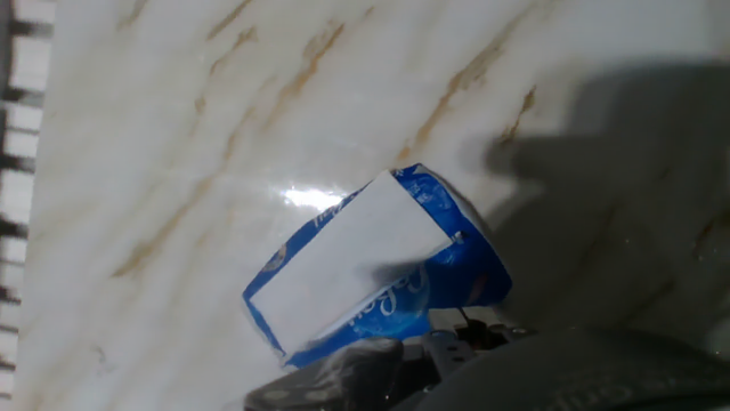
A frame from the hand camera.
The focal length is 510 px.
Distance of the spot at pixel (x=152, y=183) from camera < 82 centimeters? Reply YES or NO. YES.
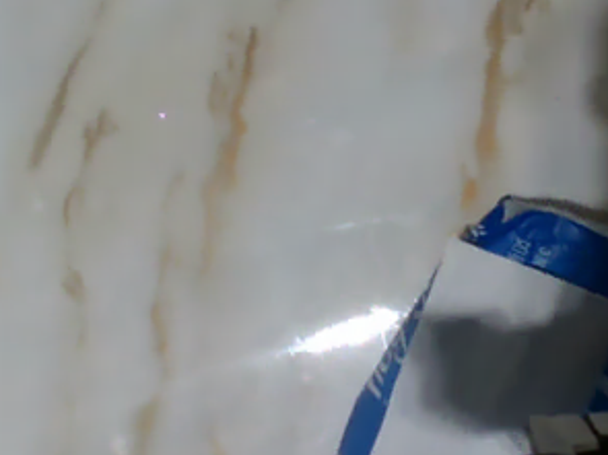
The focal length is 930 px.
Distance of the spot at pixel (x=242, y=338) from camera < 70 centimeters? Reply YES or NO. YES.
